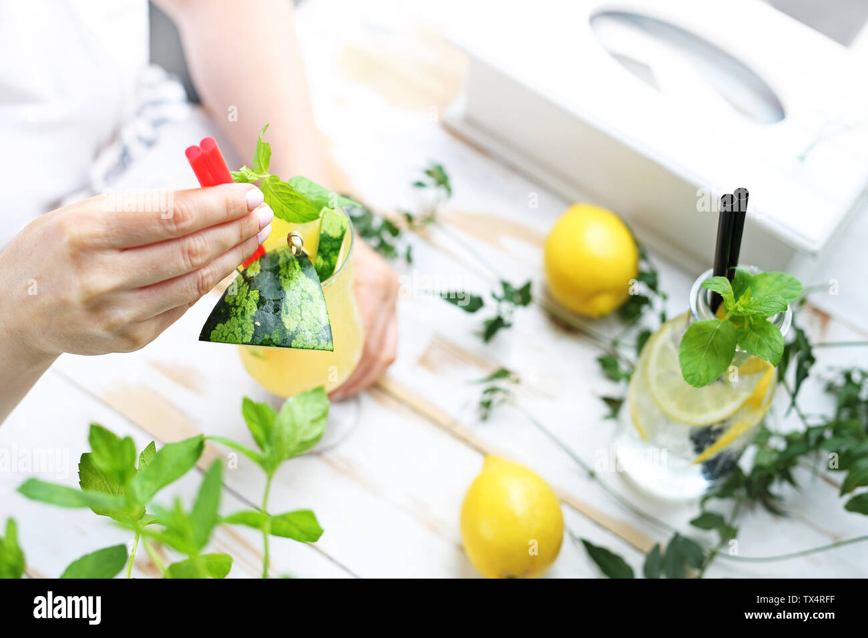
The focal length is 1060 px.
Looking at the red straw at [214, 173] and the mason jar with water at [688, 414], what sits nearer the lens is the red straw.
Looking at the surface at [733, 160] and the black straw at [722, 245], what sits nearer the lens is the black straw at [722, 245].
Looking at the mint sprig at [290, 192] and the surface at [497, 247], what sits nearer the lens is the mint sprig at [290, 192].
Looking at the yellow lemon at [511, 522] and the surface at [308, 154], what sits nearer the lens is the yellow lemon at [511, 522].
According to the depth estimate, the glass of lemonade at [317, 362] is 67.9 cm from the camera.
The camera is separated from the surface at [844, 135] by 76.5 cm.
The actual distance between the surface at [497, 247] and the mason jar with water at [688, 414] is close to 23.9 cm.
